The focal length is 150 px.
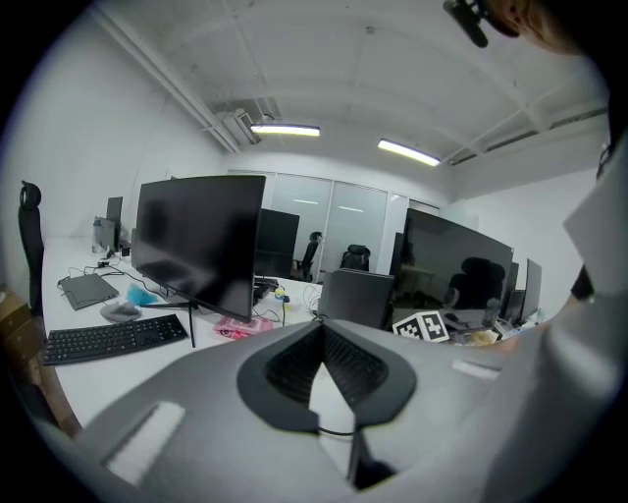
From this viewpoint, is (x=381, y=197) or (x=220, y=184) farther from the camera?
(x=381, y=197)

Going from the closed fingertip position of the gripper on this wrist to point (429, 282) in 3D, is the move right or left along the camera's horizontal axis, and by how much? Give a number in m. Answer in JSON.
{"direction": "right", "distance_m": 0.313}

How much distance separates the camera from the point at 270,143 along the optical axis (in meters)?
2.764

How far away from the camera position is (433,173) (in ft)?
8.926

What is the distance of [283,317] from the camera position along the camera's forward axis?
22.77 inches

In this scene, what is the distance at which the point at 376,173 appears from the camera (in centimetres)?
276.4

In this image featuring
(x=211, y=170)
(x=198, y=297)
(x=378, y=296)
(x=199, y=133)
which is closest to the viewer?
(x=198, y=297)

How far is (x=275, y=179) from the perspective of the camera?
280.4cm

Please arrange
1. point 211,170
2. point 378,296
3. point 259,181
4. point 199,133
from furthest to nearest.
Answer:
point 211,170, point 199,133, point 378,296, point 259,181

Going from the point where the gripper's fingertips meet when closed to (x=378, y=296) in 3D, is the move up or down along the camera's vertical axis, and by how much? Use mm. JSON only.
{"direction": "down", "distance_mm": 118}

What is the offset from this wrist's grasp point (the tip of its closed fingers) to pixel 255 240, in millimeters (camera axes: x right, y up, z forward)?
(-147, 73, 215)

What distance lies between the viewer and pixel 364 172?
109.00 inches

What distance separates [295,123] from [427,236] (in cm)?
370.6

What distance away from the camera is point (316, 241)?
2140mm

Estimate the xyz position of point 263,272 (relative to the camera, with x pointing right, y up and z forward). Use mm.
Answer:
(-296, -134, 797)

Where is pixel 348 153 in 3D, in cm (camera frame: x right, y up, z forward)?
(68.2, 199.3, 274.4)

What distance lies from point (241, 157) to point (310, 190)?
5.814 feet

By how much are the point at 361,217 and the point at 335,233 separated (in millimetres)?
620

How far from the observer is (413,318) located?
0.245m

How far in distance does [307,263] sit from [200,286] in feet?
5.883

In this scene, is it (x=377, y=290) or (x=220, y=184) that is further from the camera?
(x=377, y=290)

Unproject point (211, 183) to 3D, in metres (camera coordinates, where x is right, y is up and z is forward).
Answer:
(-0.274, 0.172, 0.321)

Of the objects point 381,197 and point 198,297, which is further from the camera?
point 381,197

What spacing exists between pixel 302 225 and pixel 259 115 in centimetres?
254.6

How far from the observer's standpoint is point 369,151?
2.728 m

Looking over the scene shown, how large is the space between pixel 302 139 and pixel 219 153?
1.895 metres

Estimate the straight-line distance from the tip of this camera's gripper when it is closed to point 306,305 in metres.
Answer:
0.657
